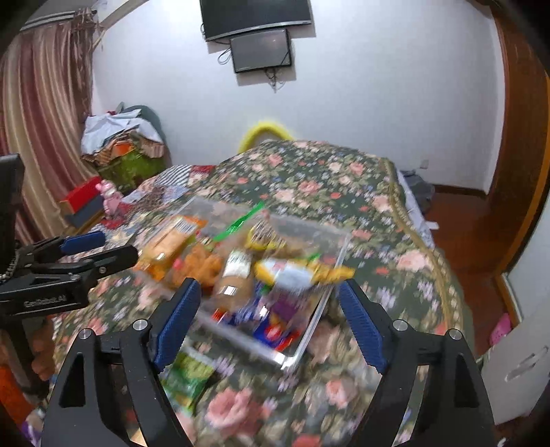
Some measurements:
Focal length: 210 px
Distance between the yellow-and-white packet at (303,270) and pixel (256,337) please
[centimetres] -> 8.9 cm
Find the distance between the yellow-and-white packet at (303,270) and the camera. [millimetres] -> 168 mm
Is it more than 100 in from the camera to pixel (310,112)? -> No
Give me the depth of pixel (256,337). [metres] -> 0.194 m
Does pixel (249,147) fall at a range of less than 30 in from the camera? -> No
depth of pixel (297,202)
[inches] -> 21.3 in
